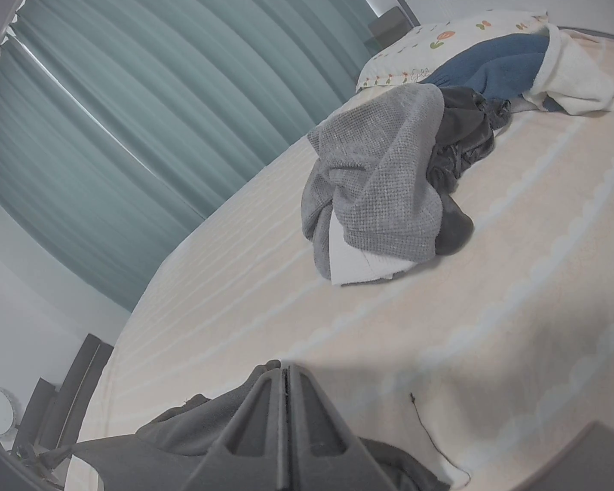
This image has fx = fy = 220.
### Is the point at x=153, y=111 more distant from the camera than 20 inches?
yep

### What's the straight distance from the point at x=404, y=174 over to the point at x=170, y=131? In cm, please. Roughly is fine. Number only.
145

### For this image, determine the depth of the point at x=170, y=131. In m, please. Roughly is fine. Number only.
1.11

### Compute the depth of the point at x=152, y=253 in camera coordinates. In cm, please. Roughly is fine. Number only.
156

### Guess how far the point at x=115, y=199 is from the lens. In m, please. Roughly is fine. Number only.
1.25

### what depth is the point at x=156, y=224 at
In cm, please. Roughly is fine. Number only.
143

